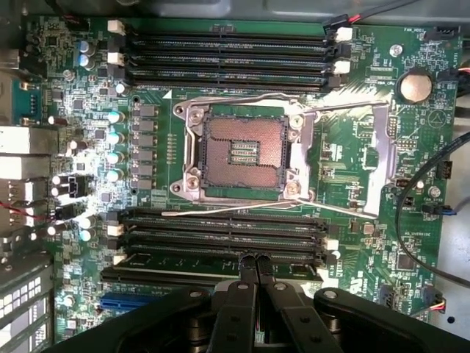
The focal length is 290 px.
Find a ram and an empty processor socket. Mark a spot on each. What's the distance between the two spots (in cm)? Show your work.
Ram: at (184, 258), depth ≈ 20.3 cm
Empty processor socket: at (243, 151), depth ≈ 20.3 cm
Offset in the image plane ≈ 8.5 cm
Depth offset = 20.3 − 20.3 = 0.0 cm
Distance = √(offset in the image plane² + depth offset²) = √(8.5² + 0.0²) = 8.5 cm
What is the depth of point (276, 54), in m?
0.20
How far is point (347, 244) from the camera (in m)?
0.21
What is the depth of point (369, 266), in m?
0.21
